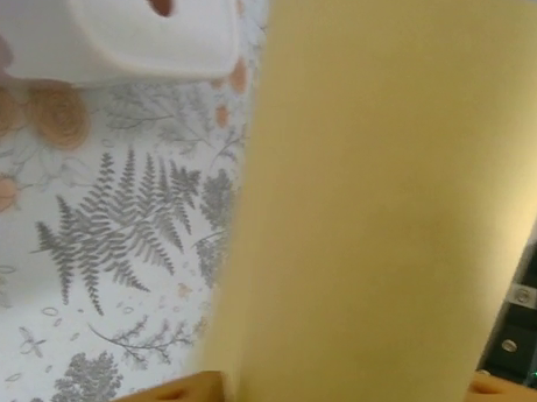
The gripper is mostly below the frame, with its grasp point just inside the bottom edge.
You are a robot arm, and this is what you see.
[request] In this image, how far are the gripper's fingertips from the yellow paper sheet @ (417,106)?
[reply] approx 64 mm
